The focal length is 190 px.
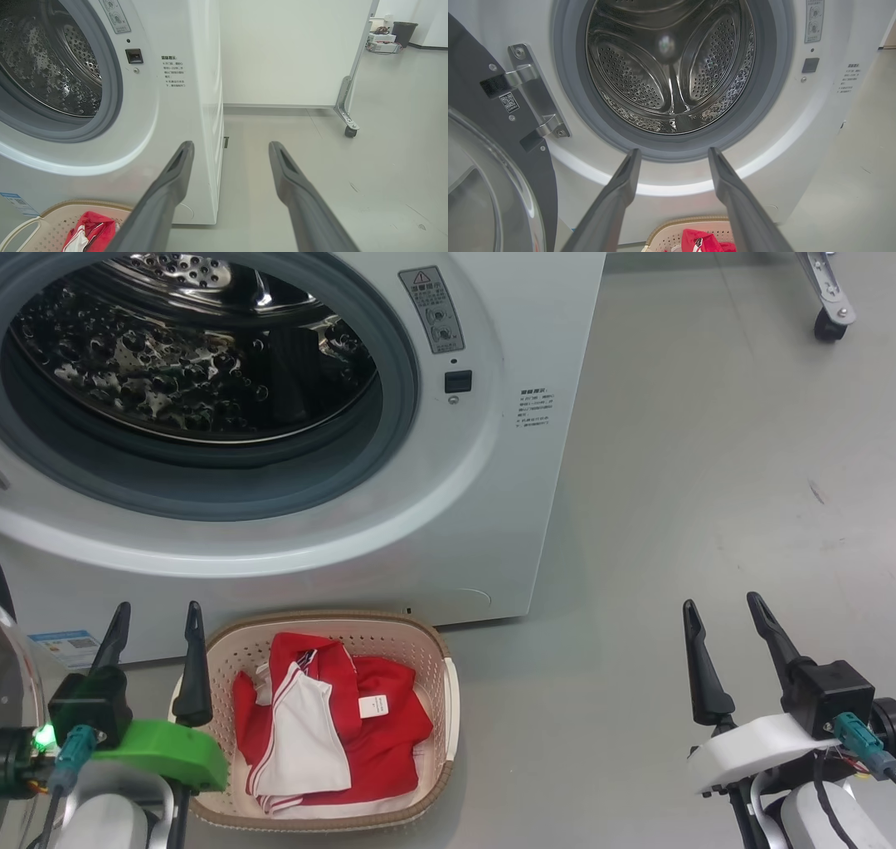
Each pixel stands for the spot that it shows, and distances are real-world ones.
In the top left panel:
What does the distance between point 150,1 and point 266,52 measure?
2.350 ft

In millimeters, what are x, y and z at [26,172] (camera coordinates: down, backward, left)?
(105, -403, 448)

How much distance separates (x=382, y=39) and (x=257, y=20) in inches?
109.90

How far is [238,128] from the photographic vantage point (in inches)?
38.86

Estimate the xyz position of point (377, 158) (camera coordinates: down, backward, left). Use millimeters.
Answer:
(131, -742, -617)

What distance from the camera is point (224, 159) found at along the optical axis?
778mm

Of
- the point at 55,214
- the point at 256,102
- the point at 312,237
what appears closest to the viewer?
the point at 312,237

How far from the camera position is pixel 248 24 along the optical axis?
83.4cm

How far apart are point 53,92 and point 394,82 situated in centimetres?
205.8

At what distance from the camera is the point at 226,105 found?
1.020m

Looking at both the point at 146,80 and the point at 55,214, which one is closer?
the point at 146,80

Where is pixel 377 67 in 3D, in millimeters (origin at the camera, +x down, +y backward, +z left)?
(-562, -1848, -1472)

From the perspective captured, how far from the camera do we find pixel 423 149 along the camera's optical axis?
78.0 cm

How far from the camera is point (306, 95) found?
3.156 ft

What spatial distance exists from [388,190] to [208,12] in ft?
2.498

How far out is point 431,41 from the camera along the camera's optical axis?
8.283 feet

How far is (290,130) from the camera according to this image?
948 mm

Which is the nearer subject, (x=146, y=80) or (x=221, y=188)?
(x=146, y=80)

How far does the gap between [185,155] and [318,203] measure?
0.209ft

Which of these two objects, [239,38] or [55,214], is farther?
[239,38]

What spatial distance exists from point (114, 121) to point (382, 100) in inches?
58.42

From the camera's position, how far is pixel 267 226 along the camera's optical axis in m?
0.520

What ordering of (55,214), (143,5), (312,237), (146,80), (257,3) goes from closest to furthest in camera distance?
(312,237), (143,5), (146,80), (55,214), (257,3)
